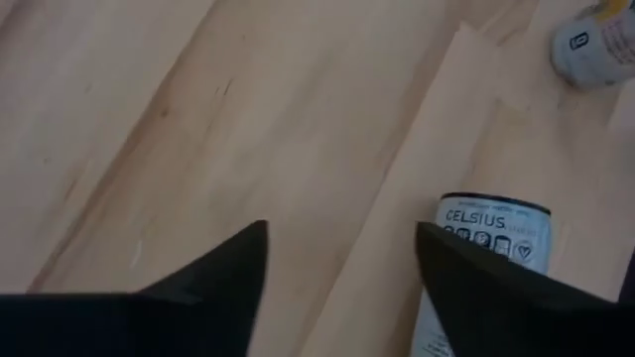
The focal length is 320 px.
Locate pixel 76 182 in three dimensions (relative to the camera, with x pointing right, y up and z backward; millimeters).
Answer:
(-125, -1, -163)

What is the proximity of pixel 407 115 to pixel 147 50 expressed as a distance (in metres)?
0.157

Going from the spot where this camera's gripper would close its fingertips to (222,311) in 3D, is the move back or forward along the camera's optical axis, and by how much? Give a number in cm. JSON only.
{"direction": "back", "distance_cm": 4.6}

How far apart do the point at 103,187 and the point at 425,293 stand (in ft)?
0.591

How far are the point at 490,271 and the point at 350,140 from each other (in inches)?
5.34

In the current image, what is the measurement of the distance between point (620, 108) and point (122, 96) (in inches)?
13.61

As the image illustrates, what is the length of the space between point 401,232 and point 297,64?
12.1 cm

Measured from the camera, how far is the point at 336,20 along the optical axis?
0.200 meters

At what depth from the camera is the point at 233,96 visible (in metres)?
0.183

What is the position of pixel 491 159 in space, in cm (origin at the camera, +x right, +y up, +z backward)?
(11.7, 1.5, -21.8)

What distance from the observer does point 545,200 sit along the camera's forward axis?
0.225m

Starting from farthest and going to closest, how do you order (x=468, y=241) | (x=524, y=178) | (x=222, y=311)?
(x=524, y=178) → (x=468, y=241) → (x=222, y=311)

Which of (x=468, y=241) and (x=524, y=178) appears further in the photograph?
(x=524, y=178)

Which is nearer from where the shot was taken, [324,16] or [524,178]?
[324,16]

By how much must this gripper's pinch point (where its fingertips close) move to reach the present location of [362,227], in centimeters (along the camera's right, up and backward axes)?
(1.6, -0.9, -8.5)

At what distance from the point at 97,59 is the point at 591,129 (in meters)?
0.330

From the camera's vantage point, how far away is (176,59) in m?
0.178

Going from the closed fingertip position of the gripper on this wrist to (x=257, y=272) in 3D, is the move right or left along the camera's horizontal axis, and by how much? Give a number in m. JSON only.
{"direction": "left", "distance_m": 0.027}

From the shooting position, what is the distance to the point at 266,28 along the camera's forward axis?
190 mm

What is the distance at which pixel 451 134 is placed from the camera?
21.2cm

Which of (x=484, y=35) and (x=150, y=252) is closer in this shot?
(x=150, y=252)

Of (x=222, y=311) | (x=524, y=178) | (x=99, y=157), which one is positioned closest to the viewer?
(x=222, y=311)

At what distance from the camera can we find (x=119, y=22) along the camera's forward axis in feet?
0.566

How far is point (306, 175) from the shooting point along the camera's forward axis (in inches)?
7.46

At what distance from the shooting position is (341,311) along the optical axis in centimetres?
18.9

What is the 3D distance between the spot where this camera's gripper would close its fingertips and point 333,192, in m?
0.084

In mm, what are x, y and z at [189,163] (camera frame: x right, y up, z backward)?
(-72, 10, -176)
